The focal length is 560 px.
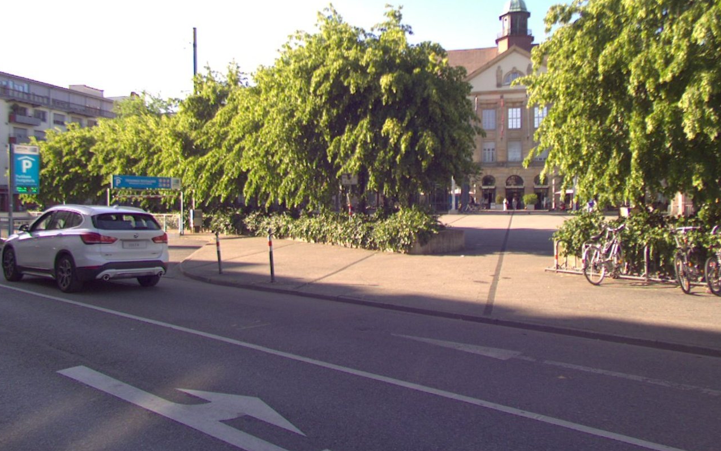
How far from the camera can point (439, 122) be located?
16865 millimetres

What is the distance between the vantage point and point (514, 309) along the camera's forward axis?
9.35 metres

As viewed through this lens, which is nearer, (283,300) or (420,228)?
(283,300)

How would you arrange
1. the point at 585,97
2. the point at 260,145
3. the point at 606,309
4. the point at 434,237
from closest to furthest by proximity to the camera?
the point at 606,309 → the point at 585,97 → the point at 434,237 → the point at 260,145

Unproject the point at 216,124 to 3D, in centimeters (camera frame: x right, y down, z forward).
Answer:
(-738, -505, 2860)

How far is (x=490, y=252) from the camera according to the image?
19.5 meters

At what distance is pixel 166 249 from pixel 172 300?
1.24 meters

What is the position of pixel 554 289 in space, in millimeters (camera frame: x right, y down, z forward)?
(3838, 1217, 11349)

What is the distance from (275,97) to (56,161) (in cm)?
2954

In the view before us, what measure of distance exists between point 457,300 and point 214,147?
1848cm

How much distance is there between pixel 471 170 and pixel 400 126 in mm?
2522

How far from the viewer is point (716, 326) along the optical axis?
7.84m

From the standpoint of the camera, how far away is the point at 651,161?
10.7m

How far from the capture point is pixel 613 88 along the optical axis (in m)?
11.3

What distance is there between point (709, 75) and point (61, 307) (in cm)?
1171

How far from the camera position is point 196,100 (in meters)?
29.8

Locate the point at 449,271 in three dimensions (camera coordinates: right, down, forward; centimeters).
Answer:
(223, 112, 1432)

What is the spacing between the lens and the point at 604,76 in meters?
11.3

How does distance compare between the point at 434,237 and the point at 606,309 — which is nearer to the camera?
the point at 606,309

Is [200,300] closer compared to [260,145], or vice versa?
[200,300]

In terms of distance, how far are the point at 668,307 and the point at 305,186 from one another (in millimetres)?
13369

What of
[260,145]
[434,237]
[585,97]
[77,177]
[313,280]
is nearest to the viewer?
[585,97]

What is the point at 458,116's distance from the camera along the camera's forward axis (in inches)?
716
